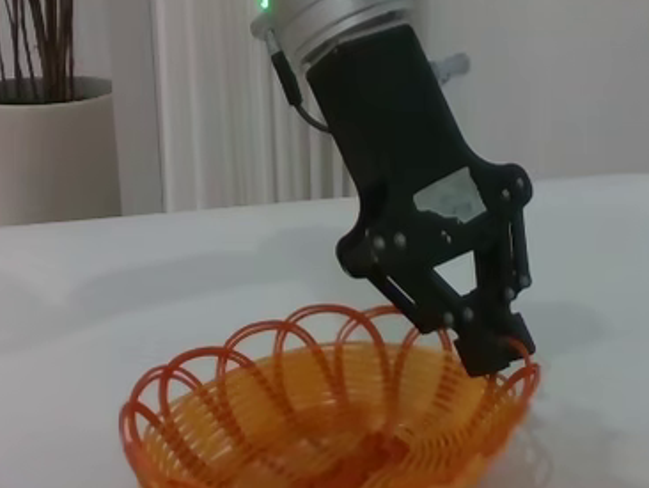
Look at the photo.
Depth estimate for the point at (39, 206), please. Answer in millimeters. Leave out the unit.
2284
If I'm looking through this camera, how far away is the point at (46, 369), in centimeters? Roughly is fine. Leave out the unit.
50
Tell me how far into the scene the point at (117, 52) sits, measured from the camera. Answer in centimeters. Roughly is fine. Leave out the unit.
201
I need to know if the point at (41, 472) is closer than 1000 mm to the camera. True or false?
true
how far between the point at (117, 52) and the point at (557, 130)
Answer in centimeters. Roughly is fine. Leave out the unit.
100
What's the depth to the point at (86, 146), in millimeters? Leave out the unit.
2246
